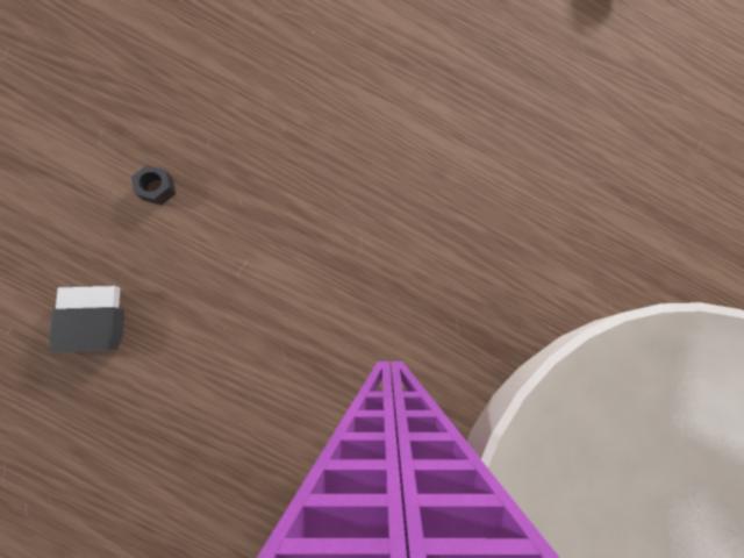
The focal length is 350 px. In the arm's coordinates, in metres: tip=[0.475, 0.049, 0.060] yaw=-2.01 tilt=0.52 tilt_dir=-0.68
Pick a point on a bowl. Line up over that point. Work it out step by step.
Bowl: at (628, 435)
Where the gripper would land: (378, 363)
Offset right in the picture ≈ 0.129 m
Offset up in the picture ≈ -0.037 m
Picture right, in the arm's axes = (cos(yaw), sin(yaw)) = (cos(-2.01), sin(-2.01)) = (-0.425, -0.905)
Picture up, in the arm's axes = (-sin(yaw), cos(yaw)) = (0.905, -0.425)
Move = offset right * picture right + offset up * picture up = 0.129 * (-0.425, -0.905) + (-0.037) * (0.905, -0.425) = (-0.088, -0.101) m
New position = tip + move = (0.475, 0.049) + (-0.088, -0.101) = (0.387, -0.052) m
Distance to move = sqrt((-0.088)^2 + (-0.101)^2) = 0.134 m
Lined up already (within 0.02 m)? 0.134 >= 0.02, so no
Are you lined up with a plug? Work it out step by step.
Plug: at (86, 320)
Where the gripper would land: (378, 363)
Offset right in the picture ≈ -0.132 m
Offset up in the picture ≈ 0.019 m
Picture right, in the arm's axes = (cos(yaw), sin(yaw)) = (cos(-2.01), sin(-2.01)) = (-0.425, -0.905)
Picture up, in the arm's axes = (-sin(yaw), cos(yaw)) = (0.905, -0.425)
Move = offset right * picture right + offset up * picture up = -0.132 * (-0.425, -0.905) + 0.019 * (0.905, -0.425) = (0.073, 0.111) m
New position = tip + move = (0.475, 0.049) + (0.073, 0.111) = (0.548, 0.160) m
Distance to move = sqrt(0.073^2 + 0.111^2) = 0.133 m
Lined up (within 0.02 m)? 0.133 >= 0.02, so no
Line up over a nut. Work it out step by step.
Nut: at (150, 177)
Where the gripper would land: (378, 363)
Offset right in the picture ≈ -0.117 m
Offset up in the picture ≈ 0.091 m
Picture right, in the arm's axes = (cos(yaw), sin(yaw)) = (cos(-2.01), sin(-2.01)) = (-0.425, -0.905)
Picture up, in the arm's axes = (-sin(yaw), cos(yaw)) = (0.905, -0.425)
Move = offset right * picture right + offset up * picture up = -0.117 * (-0.425, -0.905) + 0.091 * (0.905, -0.425) = (0.132, 0.067) m
New position = tip + move = (0.475, 0.049) + (0.132, 0.067) = (0.607, 0.116) m
Distance to move = sqrt(0.132^2 + 0.067^2) = 0.148 m
Lined up already (within 0.02 m)? 0.148 >= 0.02, so no
